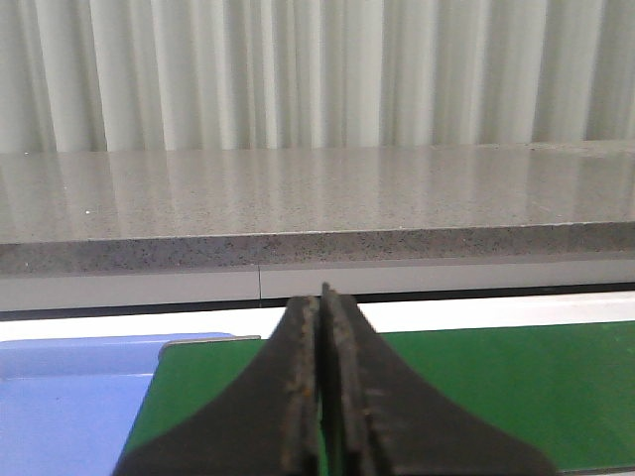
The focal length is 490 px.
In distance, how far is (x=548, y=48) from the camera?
1.033 metres

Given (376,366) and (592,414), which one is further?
(592,414)

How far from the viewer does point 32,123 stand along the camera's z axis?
106.4 cm

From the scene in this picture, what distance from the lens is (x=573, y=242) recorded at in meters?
0.586

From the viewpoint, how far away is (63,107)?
1.038 m

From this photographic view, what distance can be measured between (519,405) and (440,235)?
0.274 meters

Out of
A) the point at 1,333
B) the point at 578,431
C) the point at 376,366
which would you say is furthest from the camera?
the point at 1,333

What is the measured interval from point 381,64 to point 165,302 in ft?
2.178

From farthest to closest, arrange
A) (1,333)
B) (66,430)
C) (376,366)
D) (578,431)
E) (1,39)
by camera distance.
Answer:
1. (1,39)
2. (1,333)
3. (66,430)
4. (578,431)
5. (376,366)

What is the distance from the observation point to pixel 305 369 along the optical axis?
0.258 ft

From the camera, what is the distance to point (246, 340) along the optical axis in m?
0.391

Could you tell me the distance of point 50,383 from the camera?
0.449 m

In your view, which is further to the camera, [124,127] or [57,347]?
[124,127]

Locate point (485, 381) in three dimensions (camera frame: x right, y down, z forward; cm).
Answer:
(11.6, 11.3, 34.2)

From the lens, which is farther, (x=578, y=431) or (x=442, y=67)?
(x=442, y=67)

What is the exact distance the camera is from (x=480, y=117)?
1.060 m

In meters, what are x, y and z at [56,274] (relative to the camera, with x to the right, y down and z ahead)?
(-0.298, 0.064, 0.562)

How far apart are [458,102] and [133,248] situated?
2.508 ft

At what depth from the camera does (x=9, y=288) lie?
1.855 feet

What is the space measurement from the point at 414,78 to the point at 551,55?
0.966 feet

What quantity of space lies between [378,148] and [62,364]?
762mm

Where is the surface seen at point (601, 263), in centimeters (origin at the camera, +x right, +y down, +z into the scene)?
(34.5, 5.5, 60.1)

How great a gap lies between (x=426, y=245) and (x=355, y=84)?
21.45 inches
